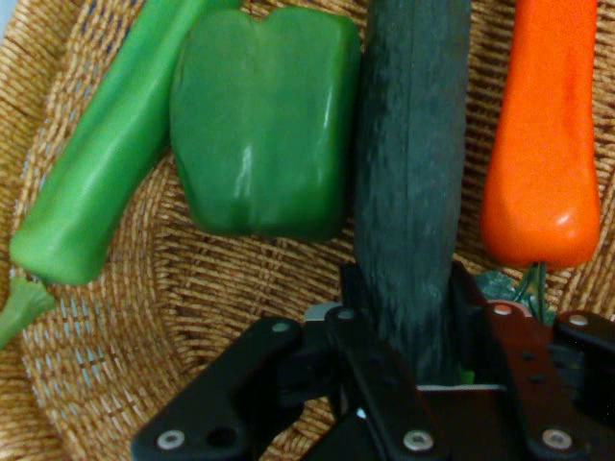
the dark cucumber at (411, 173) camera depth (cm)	17.3
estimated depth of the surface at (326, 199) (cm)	19.4
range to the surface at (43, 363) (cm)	22.6
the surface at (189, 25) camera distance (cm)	21.3
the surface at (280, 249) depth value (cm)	25.1
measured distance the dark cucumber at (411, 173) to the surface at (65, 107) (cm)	14.3
